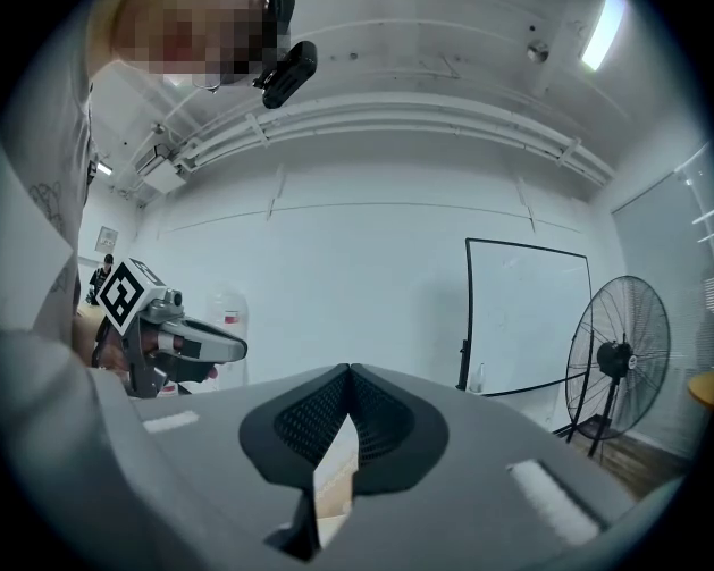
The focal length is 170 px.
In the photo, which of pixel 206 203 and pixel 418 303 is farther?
pixel 206 203

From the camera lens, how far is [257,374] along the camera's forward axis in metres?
1.213

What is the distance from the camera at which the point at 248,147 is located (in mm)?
1222

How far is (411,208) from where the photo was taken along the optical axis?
125.9cm

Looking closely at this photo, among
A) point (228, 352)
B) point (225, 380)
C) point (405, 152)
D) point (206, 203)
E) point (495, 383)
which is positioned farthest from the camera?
point (206, 203)

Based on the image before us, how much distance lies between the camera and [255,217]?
1.458 m

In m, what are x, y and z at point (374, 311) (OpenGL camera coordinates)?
(0.117, -0.180, -1.173)

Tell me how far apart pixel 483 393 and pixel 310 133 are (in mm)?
2187

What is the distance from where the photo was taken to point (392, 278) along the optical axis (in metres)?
1.190

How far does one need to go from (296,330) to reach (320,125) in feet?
5.531

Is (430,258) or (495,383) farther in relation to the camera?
(430,258)

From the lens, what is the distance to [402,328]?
1125 millimetres

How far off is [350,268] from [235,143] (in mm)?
1700

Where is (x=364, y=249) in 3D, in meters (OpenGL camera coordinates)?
(0.059, 0.270, -1.253)

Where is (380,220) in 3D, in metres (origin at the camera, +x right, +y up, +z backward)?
(0.186, 0.501, -1.274)

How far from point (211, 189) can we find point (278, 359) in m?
2.350

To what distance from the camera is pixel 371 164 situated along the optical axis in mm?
1390

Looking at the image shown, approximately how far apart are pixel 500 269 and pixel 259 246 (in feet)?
5.888

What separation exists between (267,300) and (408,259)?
3.748 feet

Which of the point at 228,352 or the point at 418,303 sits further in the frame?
the point at 418,303

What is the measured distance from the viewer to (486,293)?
0.798 metres

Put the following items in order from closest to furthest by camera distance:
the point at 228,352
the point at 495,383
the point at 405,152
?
1. the point at 228,352
2. the point at 495,383
3. the point at 405,152

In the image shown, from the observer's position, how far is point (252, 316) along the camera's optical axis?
129.6 centimetres
